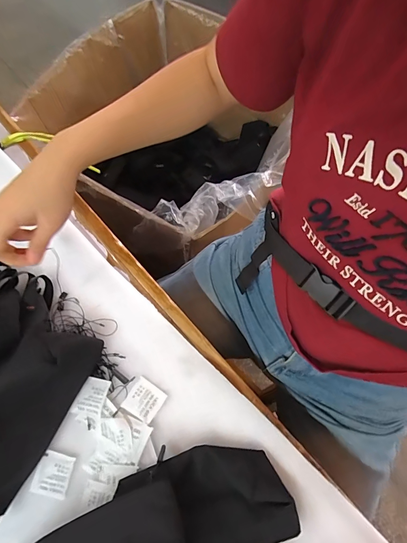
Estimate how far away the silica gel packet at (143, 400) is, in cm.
37.9
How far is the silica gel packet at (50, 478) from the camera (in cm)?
35.6
